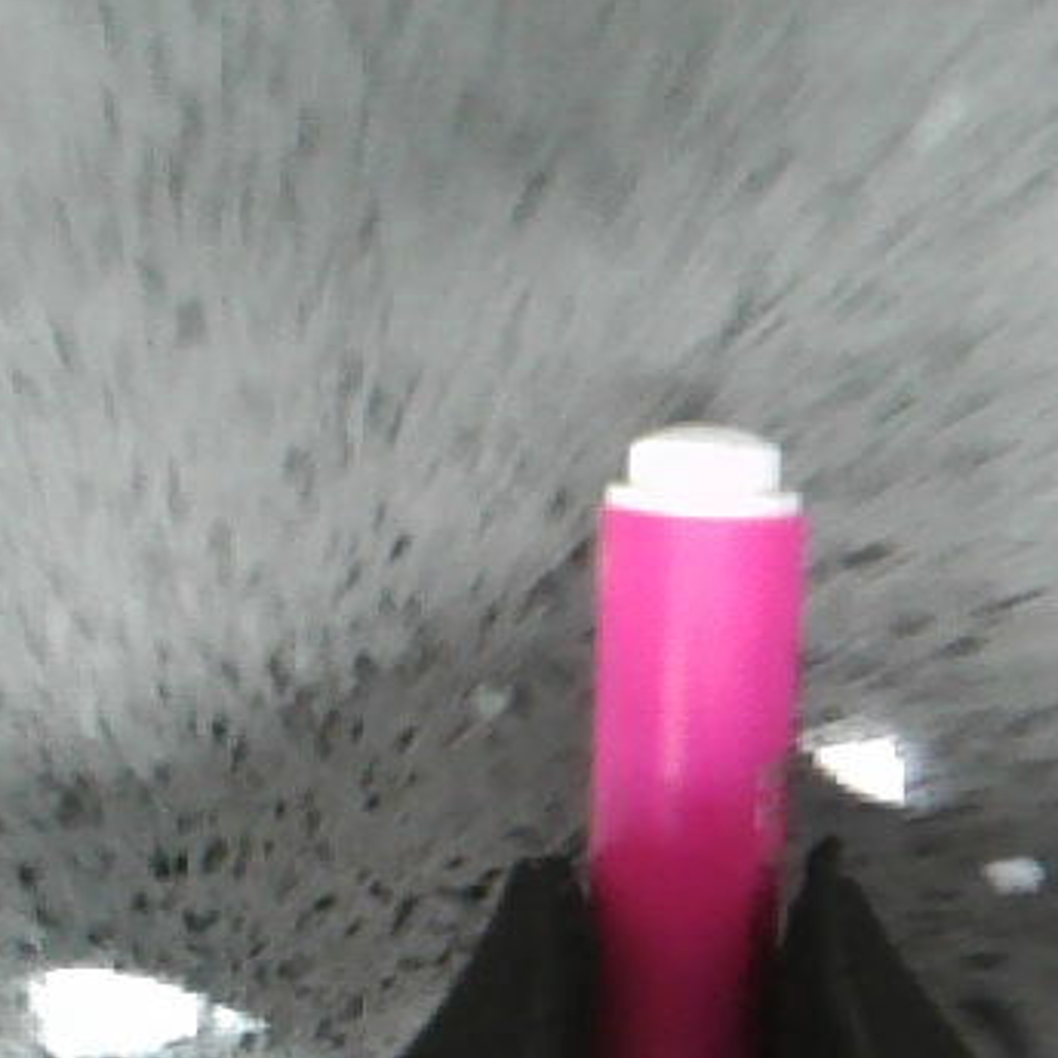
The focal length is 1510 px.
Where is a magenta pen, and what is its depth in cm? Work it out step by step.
Position in the image: (699, 530)
Edges: (591, 887), (775, 896)
Apparent size = √((775 - 591)² + (896 - 887)²) = 184 px
Actual size ≈ 1.3 cm
Distance = focal length × actual size / apparent size = 1510 × 1.3 / 184 = 10.7 cm
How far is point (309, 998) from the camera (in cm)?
14.0
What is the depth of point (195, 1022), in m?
0.14
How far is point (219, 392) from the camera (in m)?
0.14
